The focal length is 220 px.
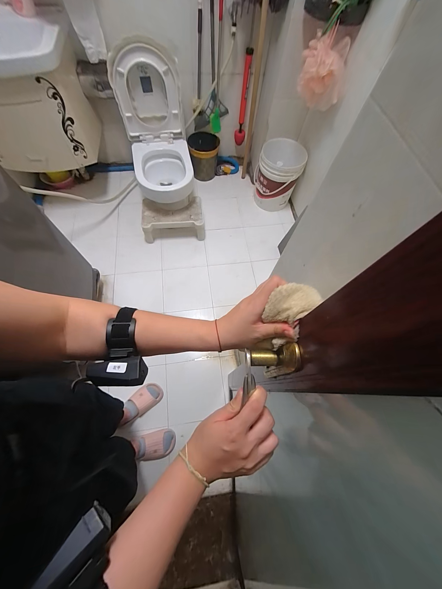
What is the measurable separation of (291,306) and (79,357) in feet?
0.941

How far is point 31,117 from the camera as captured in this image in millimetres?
1121

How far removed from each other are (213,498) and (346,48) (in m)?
2.312

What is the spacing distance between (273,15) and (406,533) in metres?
2.599

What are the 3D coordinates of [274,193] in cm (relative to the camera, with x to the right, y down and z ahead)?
(38.3, -72.7, 159.5)

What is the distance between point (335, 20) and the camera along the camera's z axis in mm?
1028

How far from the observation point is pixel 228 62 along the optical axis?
148.2 centimetres

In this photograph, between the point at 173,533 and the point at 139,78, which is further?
the point at 139,78

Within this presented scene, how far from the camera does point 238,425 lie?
0.267m

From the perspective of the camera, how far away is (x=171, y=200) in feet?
4.382

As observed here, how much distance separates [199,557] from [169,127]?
2.245 m

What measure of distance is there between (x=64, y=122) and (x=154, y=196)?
54.0 centimetres

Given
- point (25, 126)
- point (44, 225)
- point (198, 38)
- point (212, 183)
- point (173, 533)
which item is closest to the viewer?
point (173, 533)

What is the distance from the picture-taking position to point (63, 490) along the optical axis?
1.088 ft

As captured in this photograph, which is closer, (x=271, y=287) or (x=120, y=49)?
(x=271, y=287)

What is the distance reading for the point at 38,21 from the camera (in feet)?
3.488

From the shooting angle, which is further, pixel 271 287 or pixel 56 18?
pixel 56 18

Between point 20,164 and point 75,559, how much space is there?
1807mm

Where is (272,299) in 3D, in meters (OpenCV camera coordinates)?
(0.065, 0.007, 0.280)

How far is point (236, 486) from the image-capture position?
1.061 meters

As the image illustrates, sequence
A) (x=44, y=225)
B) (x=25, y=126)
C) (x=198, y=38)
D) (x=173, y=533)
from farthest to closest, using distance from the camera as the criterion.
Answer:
(x=198, y=38) > (x=25, y=126) > (x=44, y=225) > (x=173, y=533)

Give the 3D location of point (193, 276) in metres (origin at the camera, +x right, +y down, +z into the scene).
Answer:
(-0.190, -0.125, 1.554)

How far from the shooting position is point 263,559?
3.377 feet
